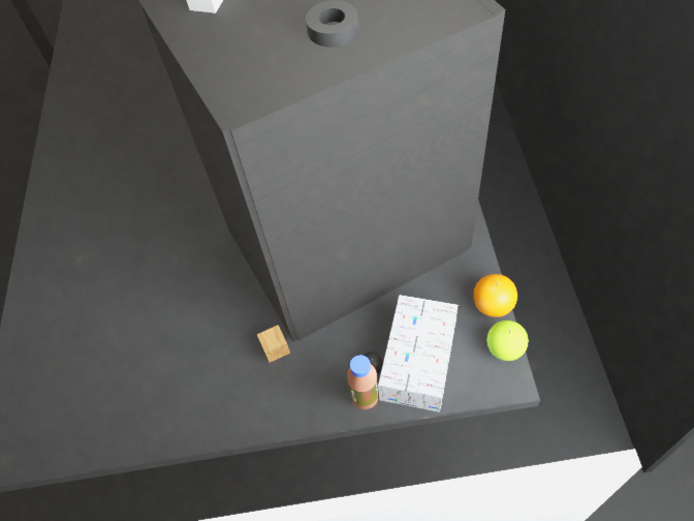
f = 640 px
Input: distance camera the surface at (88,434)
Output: roughly 1.068 meters
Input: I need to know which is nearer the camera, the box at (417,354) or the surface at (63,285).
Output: the box at (417,354)
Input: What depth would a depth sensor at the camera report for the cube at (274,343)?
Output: roughly 1.088 meters
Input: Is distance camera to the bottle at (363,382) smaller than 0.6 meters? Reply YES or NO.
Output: NO
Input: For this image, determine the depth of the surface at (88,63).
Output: roughly 1.592 meters
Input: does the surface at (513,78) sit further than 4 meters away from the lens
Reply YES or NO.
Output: NO
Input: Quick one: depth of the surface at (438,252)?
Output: roughly 1.153 meters
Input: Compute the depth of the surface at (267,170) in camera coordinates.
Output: roughly 0.778 meters
